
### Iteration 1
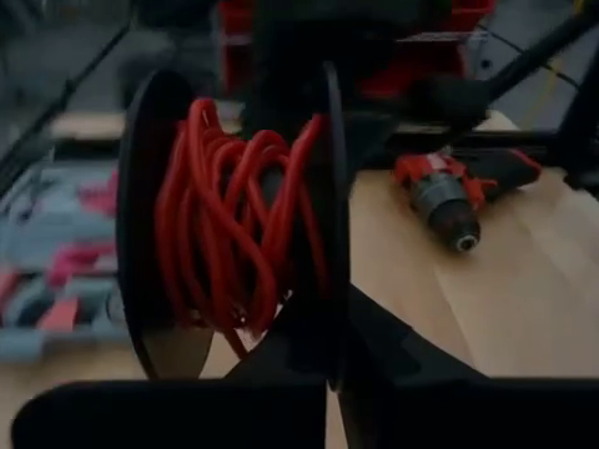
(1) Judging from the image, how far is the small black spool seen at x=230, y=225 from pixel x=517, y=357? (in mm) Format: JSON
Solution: {"result_mm": 327}
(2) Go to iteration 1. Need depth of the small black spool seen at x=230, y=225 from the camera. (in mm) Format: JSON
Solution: {"result_mm": 89}

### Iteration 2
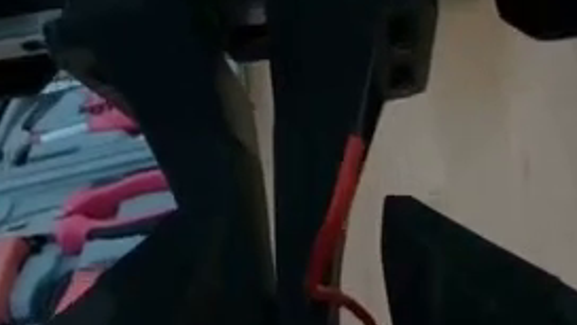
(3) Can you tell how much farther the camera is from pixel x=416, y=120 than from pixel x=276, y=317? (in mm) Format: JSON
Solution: {"result_mm": 298}

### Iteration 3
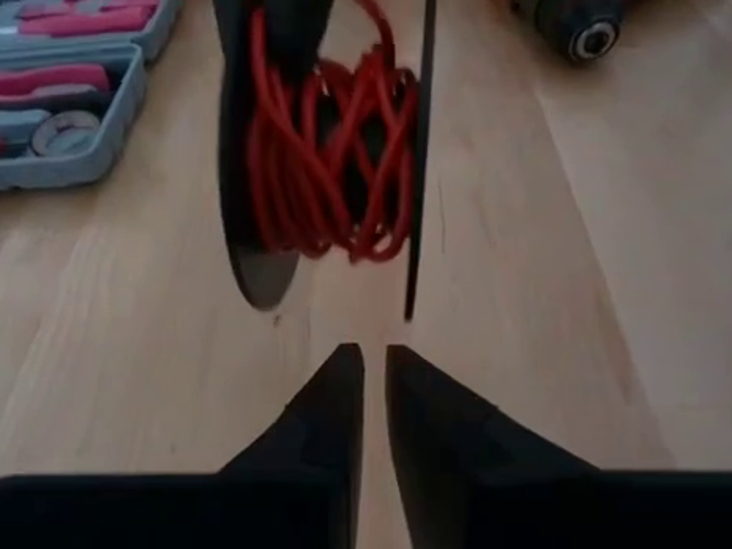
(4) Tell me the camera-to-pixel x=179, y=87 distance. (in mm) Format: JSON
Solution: {"result_mm": 348}

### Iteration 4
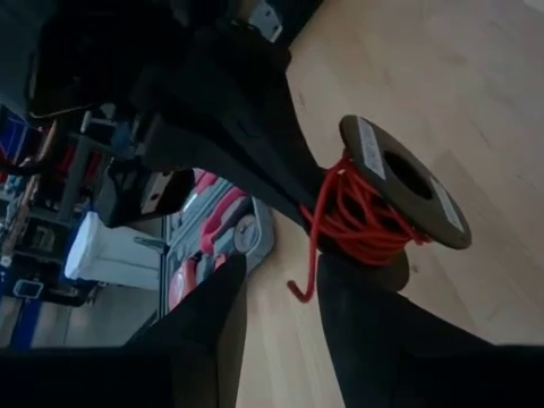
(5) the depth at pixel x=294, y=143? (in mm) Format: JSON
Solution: {"result_mm": 148}
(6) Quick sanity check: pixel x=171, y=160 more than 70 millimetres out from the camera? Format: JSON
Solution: {"result": true}

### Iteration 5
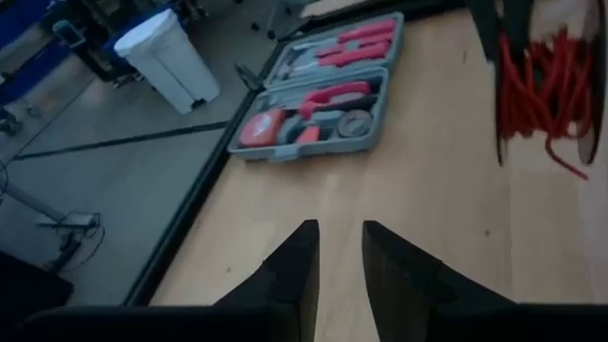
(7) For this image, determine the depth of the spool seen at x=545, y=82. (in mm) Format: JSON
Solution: {"result_mm": 132}
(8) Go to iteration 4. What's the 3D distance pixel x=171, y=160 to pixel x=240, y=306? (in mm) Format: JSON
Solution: {"result_mm": 100}
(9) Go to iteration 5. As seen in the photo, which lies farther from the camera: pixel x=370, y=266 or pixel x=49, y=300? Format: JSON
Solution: {"result": "pixel x=49, y=300"}
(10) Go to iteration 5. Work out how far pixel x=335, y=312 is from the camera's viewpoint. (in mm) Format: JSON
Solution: {"result_mm": 270}
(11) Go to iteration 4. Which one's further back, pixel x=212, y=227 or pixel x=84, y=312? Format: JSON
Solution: {"result": "pixel x=84, y=312"}
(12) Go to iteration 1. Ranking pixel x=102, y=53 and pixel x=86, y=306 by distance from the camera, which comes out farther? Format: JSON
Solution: {"result": "pixel x=102, y=53"}
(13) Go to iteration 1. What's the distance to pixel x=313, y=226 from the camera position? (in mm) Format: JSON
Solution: {"result_mm": 91}
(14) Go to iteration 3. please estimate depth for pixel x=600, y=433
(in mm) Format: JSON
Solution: {"result_mm": 190}
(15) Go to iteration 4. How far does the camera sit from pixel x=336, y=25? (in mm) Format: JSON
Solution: {"result_mm": 409}
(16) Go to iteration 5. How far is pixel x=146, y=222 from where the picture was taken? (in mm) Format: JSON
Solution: {"result_mm": 1911}
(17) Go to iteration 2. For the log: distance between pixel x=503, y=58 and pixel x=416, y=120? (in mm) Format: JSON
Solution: {"result_mm": 72}
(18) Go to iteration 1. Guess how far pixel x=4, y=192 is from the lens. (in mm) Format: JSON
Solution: {"result_mm": 455}
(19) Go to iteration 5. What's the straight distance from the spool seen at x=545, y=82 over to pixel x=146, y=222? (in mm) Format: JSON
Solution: {"result_mm": 2057}
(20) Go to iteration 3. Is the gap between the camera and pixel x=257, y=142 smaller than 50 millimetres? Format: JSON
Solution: {"result": false}
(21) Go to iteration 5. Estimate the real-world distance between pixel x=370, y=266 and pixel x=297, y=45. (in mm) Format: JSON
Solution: {"result_mm": 538}
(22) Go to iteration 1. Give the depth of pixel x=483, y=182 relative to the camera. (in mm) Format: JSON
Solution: {"result_mm": 461}
